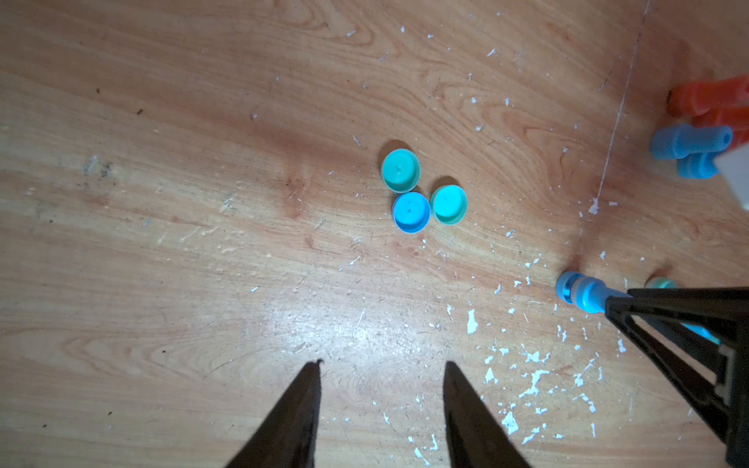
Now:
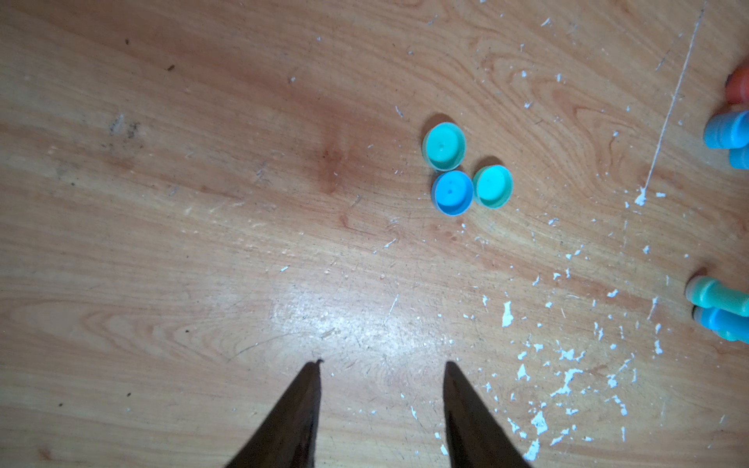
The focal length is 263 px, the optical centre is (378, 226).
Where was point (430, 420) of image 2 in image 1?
[403, 425]
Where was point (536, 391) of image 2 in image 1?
[505, 393]
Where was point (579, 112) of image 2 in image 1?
[529, 132]
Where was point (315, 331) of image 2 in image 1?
[287, 346]
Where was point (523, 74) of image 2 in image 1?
[473, 100]
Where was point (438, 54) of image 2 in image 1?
[390, 86]
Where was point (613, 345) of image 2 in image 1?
[577, 346]
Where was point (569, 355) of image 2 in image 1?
[535, 357]
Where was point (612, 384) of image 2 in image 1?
[579, 383]
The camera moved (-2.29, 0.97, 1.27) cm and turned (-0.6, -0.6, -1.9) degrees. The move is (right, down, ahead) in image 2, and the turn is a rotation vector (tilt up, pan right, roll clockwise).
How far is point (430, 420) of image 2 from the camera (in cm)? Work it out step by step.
In image 1: (403, 425)
Lens distortion: small, but non-square pixels can throw off triangulation
Depth by eye: about 20.3 cm
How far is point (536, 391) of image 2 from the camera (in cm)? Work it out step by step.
In image 1: (505, 393)
Lens distortion: small, but non-square pixels can throw off triangulation
Depth by eye: about 22.2 cm
